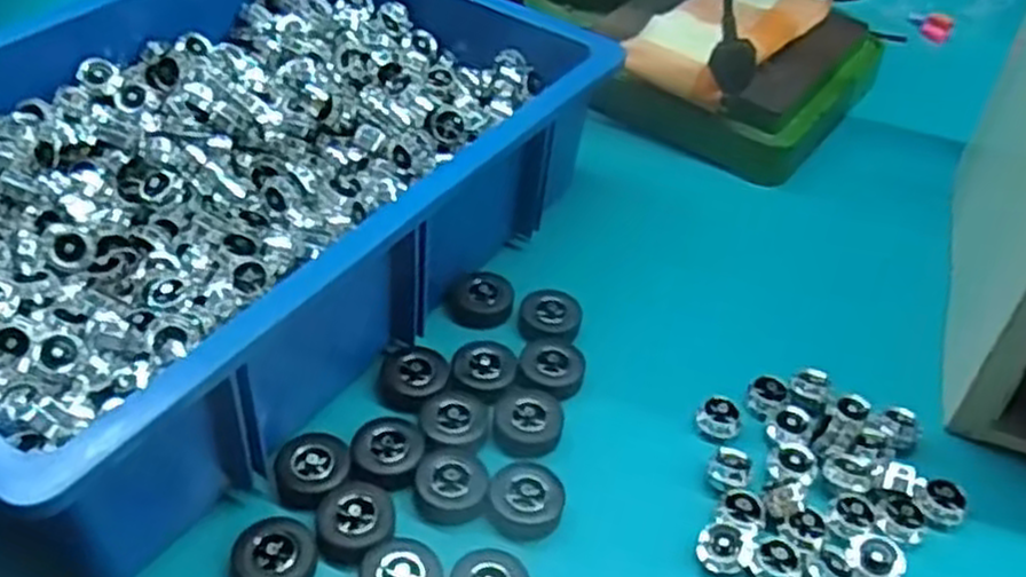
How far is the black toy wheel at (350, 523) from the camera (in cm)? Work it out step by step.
Edges: (354, 480), (354, 565)
Actual size ≈ 4.1 cm
Apparent size = 565 - 480 = 85 px
Focal length ≈ 890 px
Depth = focal length × actual size / apparent size = 890 × 4.1 / 85 = 42.9 cm
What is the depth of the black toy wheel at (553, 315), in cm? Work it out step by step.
Edges: (517, 316), (582, 316)
Actual size ≈ 3.9 cm
Apparent size = 582 - 517 = 65 px
Depth = focal length × actual size / apparent size = 890 × 3.9 / 65 = 53.4 cm
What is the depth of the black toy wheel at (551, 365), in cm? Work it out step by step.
Edges: (517, 369), (585, 369)
Actual size ≈ 3.9 cm
Apparent size = 585 - 517 = 68 px
Depth = focal length × actual size / apparent size = 890 × 3.9 / 68 = 51.0 cm
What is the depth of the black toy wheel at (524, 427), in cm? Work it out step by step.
Edges: (492, 422), (564, 422)
Actual size ≈ 3.8 cm
Apparent size = 564 - 492 = 72 px
Depth = focal length × actual size / apparent size = 890 × 3.8 / 72 = 47.0 cm
